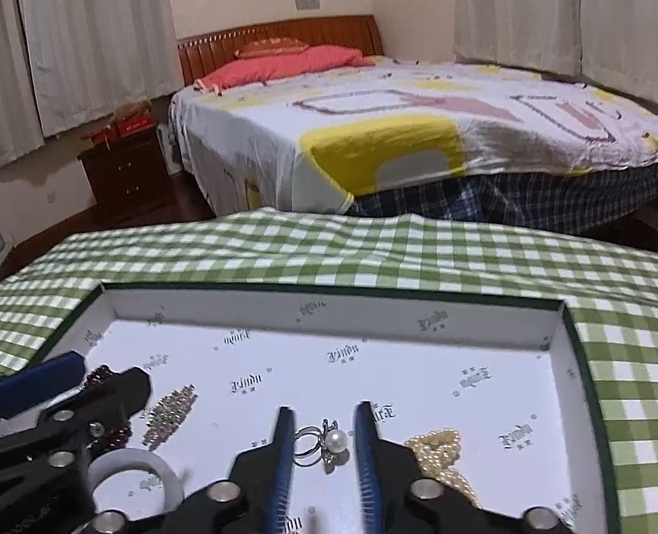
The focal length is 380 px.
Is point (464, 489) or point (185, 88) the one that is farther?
point (185, 88)

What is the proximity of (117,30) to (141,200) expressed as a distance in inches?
43.73

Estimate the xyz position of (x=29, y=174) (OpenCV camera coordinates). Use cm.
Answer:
(-189.5, -68.6, 183.8)

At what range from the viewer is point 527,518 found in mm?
56

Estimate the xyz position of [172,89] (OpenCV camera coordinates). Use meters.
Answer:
(-0.925, -1.110, 1.995)

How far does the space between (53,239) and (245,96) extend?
5.545 feet

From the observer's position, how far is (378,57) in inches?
86.21

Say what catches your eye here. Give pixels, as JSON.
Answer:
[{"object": "pearl ring", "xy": [329, 442]}]

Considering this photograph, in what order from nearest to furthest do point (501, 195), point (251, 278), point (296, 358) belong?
point (296, 358), point (251, 278), point (501, 195)

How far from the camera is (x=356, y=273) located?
26.9 centimetres

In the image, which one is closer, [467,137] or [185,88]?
[467,137]

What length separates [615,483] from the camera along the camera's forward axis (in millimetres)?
95

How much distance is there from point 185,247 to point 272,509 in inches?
13.37

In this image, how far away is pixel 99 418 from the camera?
3.91 inches

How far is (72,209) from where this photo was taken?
6.846 ft

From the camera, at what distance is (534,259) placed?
1.057ft

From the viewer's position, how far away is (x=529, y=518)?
5.6 centimetres

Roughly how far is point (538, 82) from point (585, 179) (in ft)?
2.669
